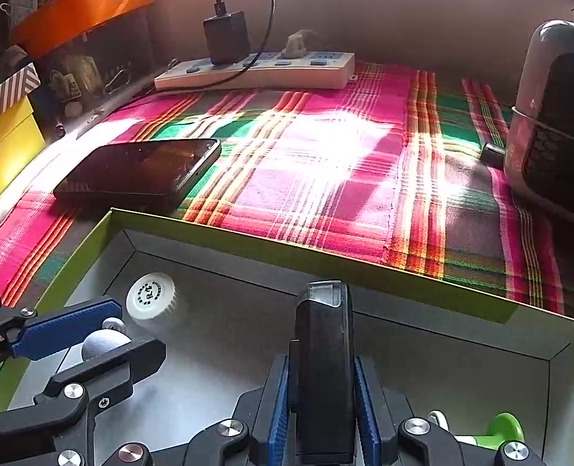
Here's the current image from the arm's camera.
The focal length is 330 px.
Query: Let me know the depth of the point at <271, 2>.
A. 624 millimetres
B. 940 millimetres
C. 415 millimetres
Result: C
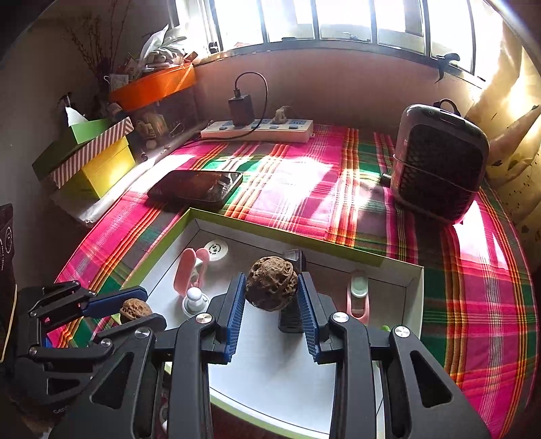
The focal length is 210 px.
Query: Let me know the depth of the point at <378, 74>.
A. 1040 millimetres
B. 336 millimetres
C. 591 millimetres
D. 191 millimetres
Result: B
